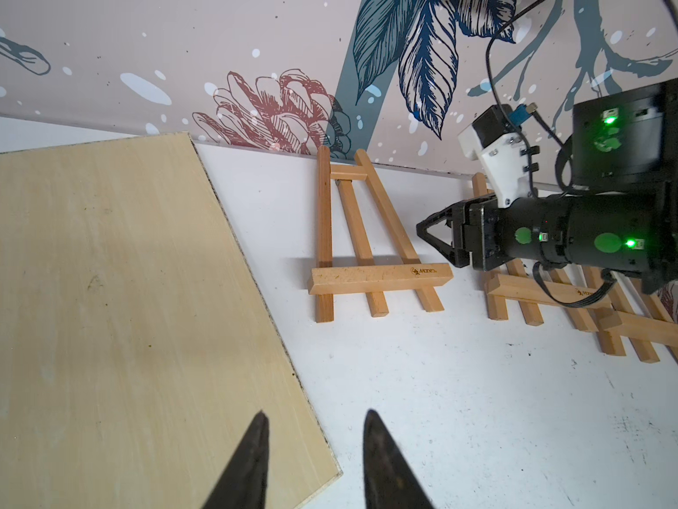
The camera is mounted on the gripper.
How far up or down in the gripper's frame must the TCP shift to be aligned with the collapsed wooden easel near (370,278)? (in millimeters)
92 mm down.
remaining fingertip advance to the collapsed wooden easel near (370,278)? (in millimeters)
About 241 mm.
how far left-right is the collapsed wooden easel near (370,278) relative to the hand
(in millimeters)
67 mm to the right.
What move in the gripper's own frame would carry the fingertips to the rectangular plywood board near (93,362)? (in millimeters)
198 mm to the left / 110 mm down / 134 mm forward.
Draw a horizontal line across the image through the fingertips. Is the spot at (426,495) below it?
Yes.
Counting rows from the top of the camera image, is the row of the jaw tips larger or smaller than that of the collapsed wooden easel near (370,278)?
Larger.
